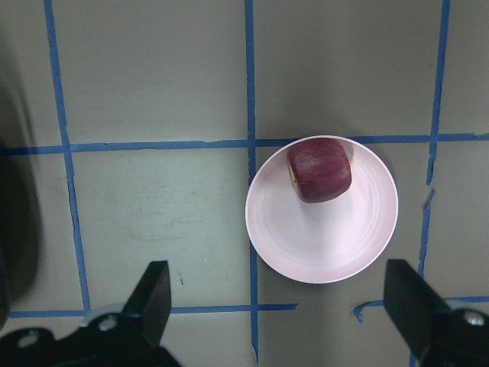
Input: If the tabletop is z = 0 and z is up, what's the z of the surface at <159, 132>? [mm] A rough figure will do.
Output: 0 mm
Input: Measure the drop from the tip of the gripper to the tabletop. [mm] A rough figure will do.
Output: 319 mm
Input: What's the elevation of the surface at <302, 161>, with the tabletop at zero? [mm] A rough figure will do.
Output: 73 mm
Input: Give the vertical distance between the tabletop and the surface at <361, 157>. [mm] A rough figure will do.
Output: 17 mm
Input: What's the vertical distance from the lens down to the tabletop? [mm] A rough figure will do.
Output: 467 mm
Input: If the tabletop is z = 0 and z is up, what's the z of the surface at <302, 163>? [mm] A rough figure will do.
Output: 74 mm
